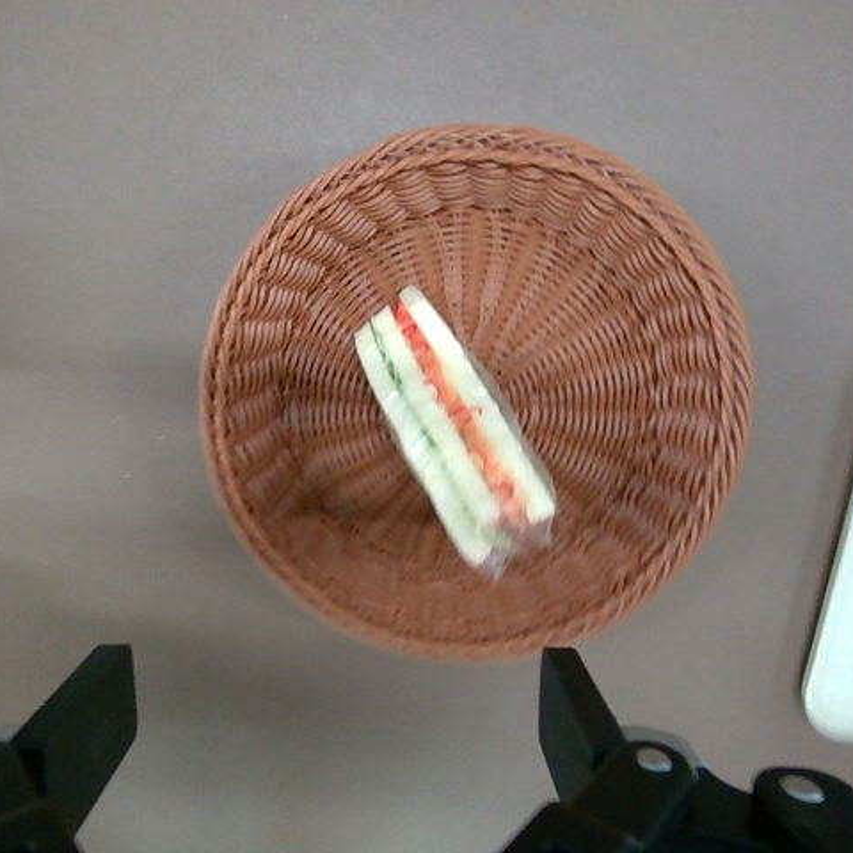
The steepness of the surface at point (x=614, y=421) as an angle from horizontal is 0°.
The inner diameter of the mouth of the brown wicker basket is 273 mm.
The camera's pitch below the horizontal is 76°.
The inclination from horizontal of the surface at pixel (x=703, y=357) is 66°.
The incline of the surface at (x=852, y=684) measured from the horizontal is 1°.
